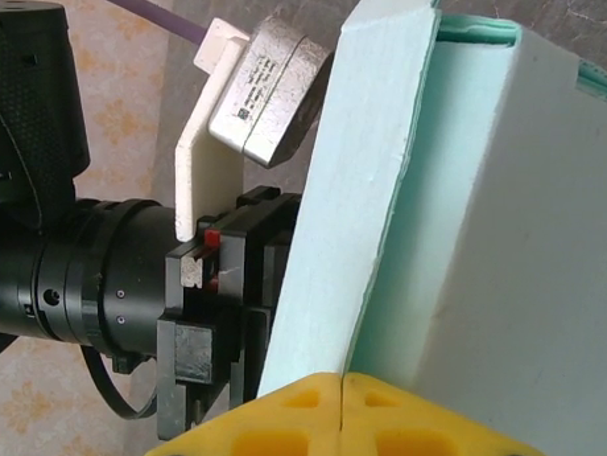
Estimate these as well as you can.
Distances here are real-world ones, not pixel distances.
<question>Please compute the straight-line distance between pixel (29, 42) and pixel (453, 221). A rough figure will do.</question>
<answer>146mm.</answer>
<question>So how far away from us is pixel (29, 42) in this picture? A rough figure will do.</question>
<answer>164mm.</answer>
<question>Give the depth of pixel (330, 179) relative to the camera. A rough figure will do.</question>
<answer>107mm.</answer>
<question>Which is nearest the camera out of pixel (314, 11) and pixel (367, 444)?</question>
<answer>Pixel (367, 444).</answer>
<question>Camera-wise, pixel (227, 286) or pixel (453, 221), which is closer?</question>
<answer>Pixel (453, 221).</answer>
